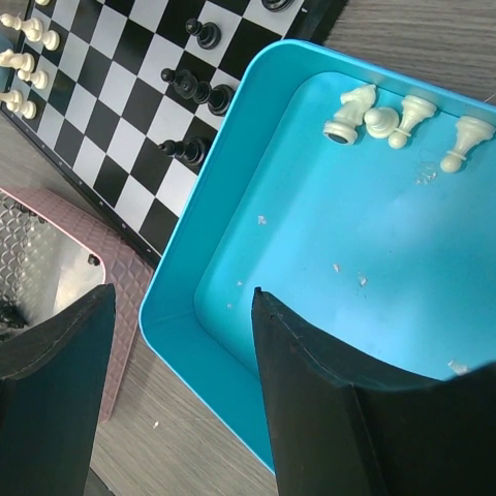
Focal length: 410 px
Query: Seen from the wrist camera, if the arm fetches the off-white pawn near (473, 131) and brings it back to the gripper's starting point, is the trip back a move to the left?
Result: yes
Query: If a robot asked for the item further left, in the camera's view, chose wrongly, which did it take, the off-white pawn near (473, 131) or the black chessmen near (207, 33)?
Result: the off-white pawn
Query: Hit the blue tray near (393, 252) from its right side, as seen in the image: would it move toward the picture's middle?
Result: yes
